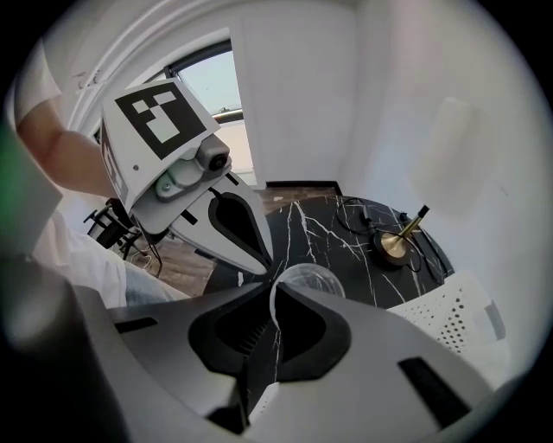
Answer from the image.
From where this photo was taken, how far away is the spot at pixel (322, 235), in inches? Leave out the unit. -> 14.7
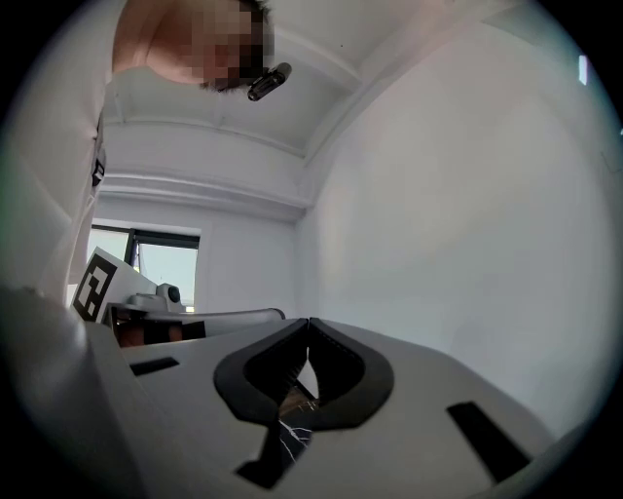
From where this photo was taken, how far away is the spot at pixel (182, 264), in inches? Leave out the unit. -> 54.8
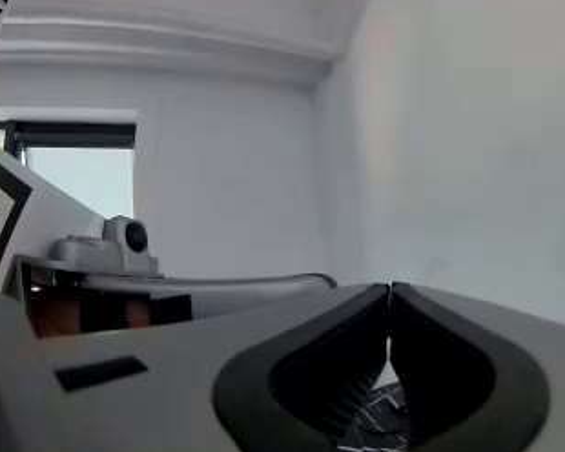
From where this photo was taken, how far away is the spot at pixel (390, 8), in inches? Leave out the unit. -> 33.7
